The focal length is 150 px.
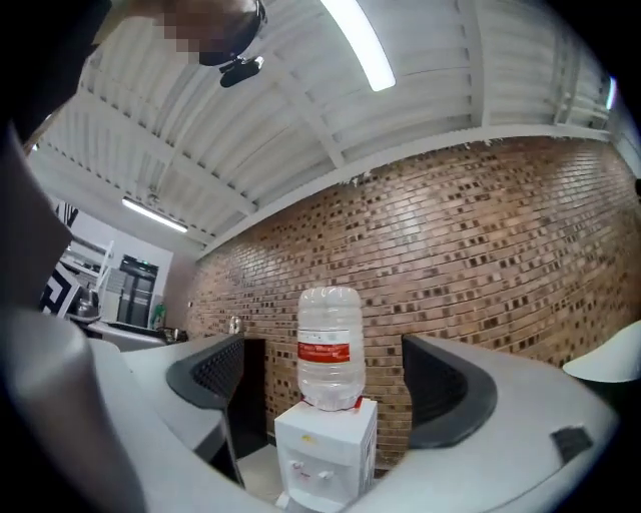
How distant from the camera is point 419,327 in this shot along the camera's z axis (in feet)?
2.392

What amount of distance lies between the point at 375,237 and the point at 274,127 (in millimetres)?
1465

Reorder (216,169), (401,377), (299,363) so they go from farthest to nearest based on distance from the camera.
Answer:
(216,169) > (401,377) > (299,363)

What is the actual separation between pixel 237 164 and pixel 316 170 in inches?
39.17

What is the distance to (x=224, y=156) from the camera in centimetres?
140.4

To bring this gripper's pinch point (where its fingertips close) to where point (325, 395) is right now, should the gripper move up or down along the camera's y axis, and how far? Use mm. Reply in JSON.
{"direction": "down", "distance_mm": 372}

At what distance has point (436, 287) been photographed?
751 millimetres

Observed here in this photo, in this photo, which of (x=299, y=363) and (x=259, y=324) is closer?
(x=299, y=363)

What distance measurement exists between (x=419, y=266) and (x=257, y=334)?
145.9 cm

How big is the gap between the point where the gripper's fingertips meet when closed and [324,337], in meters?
0.381

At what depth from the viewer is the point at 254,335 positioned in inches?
51.16

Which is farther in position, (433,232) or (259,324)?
(259,324)

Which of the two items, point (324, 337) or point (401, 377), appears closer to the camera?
point (324, 337)

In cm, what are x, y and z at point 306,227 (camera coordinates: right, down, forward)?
(-15.4, -29.3, 141.7)

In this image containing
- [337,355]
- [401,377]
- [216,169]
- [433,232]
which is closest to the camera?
[337,355]

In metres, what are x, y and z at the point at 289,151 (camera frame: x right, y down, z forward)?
(-0.375, -1.209, 1.478)

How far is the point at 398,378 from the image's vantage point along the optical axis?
67.8 cm

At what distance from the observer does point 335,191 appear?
1.404 m

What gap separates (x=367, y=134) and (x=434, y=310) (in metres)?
1.735

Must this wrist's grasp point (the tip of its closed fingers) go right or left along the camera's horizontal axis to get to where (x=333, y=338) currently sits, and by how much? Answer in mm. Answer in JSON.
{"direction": "right", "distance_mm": 37}

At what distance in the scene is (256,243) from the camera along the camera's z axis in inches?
69.43

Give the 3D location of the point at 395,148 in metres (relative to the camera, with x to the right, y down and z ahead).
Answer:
(0.714, -1.092, 1.220)

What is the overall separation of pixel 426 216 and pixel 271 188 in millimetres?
1908

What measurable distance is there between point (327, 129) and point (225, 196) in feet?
5.097

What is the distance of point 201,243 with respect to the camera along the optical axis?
9.912ft

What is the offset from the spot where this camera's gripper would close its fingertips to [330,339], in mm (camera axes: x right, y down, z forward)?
(28, 195, 324)

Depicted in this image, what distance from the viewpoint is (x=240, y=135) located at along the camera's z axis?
1216 mm
